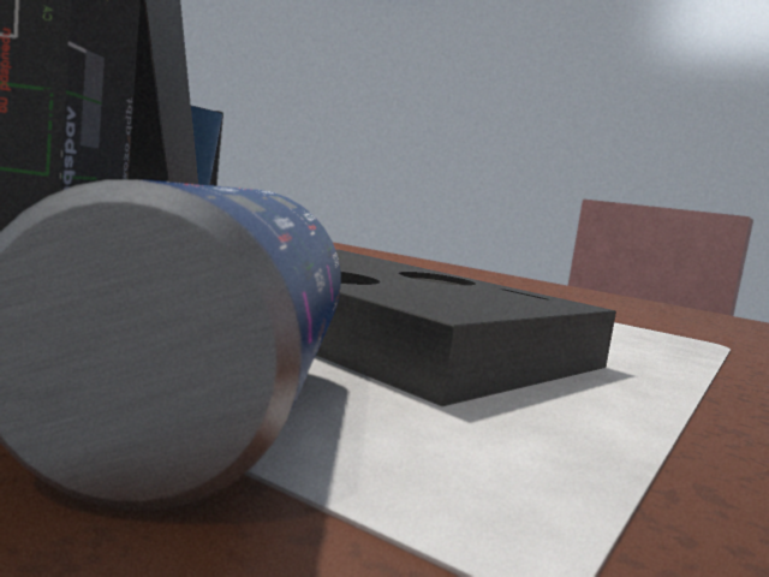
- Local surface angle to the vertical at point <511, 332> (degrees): 0 deg
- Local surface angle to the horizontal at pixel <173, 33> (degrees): 90 deg
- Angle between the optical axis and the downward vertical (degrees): 82 deg
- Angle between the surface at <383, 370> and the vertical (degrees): 0 deg
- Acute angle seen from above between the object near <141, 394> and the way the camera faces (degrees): 1 deg
